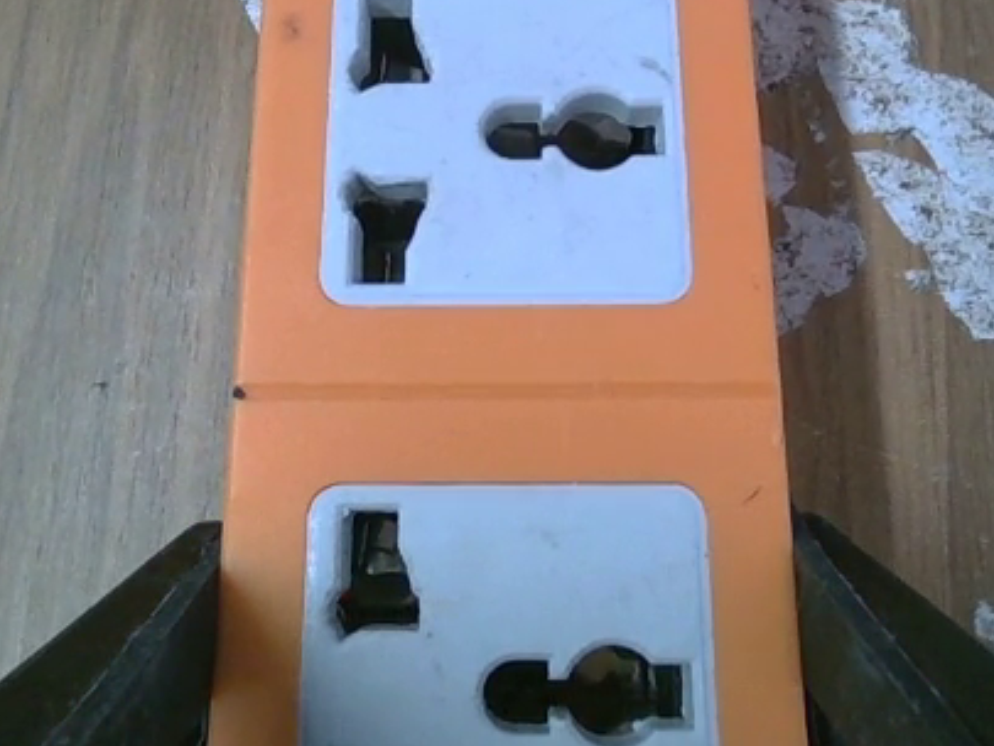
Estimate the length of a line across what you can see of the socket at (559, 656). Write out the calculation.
Actual size ≈ 2.7 cm
Edges: (303, 656), (712, 656)
Size in pixels = 712 - 303 = 409 px
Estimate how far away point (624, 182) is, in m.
0.089
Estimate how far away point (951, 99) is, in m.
0.123
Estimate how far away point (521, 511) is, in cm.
8.1
